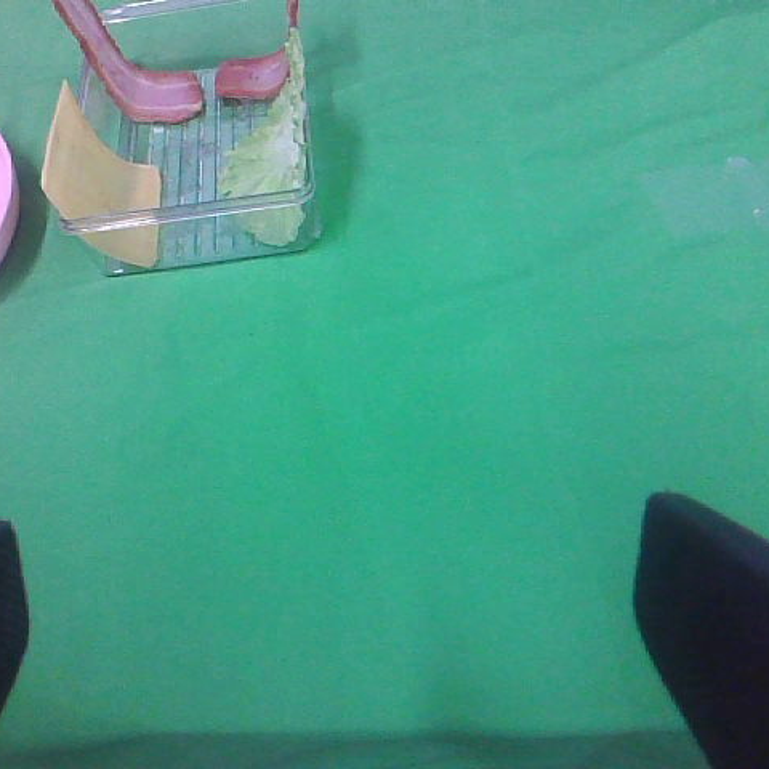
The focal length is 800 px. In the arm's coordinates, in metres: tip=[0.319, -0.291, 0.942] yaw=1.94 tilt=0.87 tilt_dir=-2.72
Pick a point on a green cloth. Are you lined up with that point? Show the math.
Green cloth: pixel (324, 489)
Where the gripper would land if lowered straight down: (337, 708)
Offset right in the image ≈ -0.004 m
Offset up in the image ≈ 0.089 m
Image right, in the arm's axes = (cos(yaw), sin(yaw)) = (cos(1.94), sin(1.94)) = (-0.361, 0.933)
Image up, in the arm's axes = (-sin(yaw), cos(yaw)) = (-0.933, -0.361)
Move = offset right · image right + offset up · image up = -0.004 · (-0.361, 0.933) + 0.089 · (-0.933, -0.361) = (-0.082, -0.036) m
Goal = tip + move = (0.319, -0.291) + (-0.082, -0.036) = (0.237, -0.327) m
Length of the move = √((-0.082)² + (-0.036)²) = 0.090 m
Lined up (within 0.02 m)? 0.090 ≥ 0.02, so no
